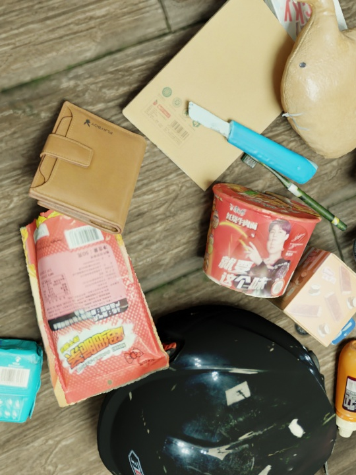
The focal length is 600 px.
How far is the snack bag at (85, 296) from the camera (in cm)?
66.9
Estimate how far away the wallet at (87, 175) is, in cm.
67.1
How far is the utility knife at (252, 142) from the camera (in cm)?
75.6
